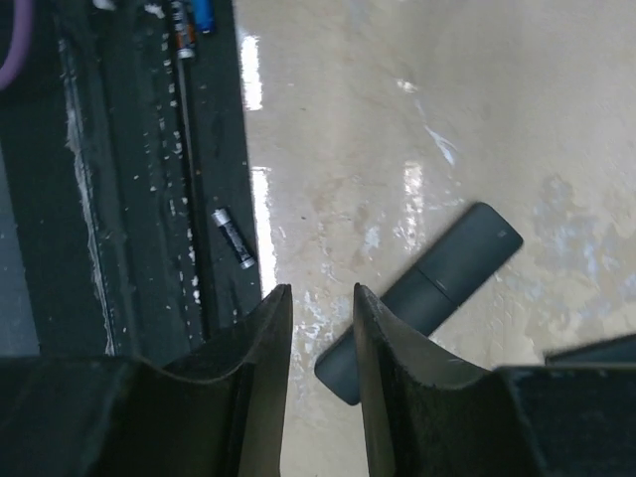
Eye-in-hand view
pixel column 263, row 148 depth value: 23.7 cm
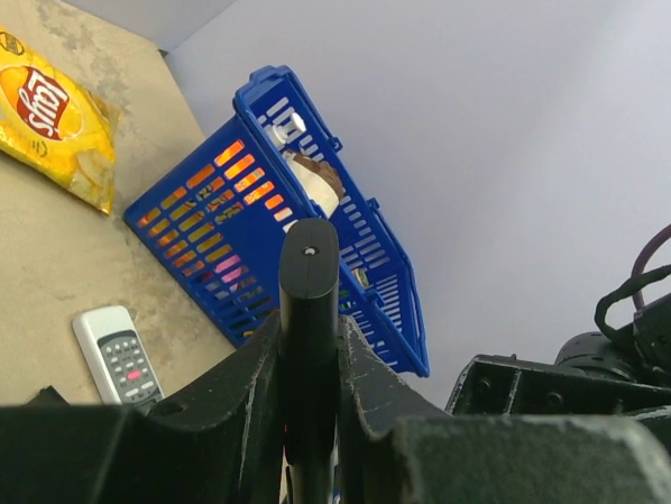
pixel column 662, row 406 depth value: 16.6 cm
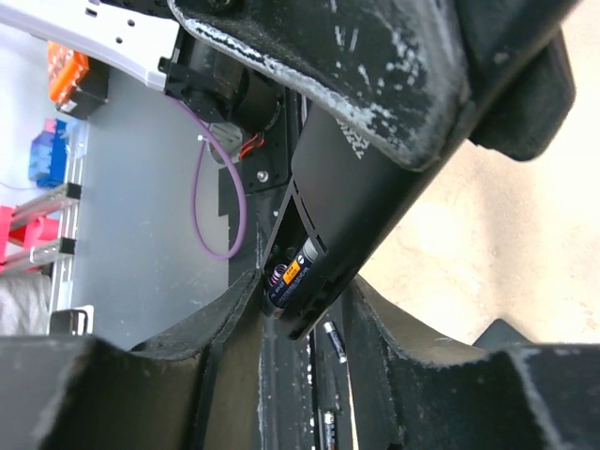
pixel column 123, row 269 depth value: 58.3 cm
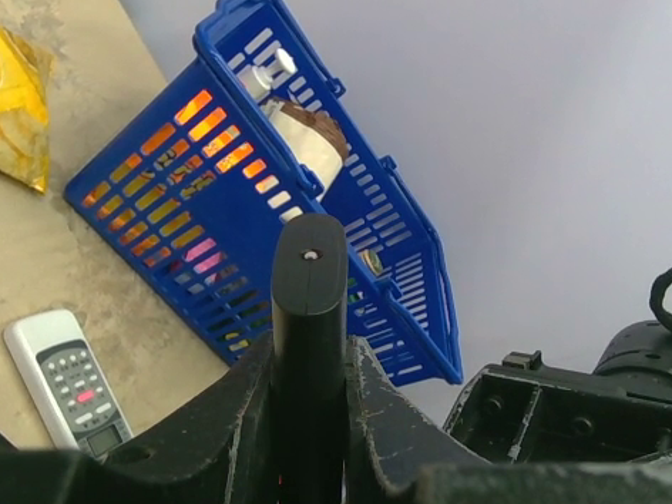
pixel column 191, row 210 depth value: 47.5 cm
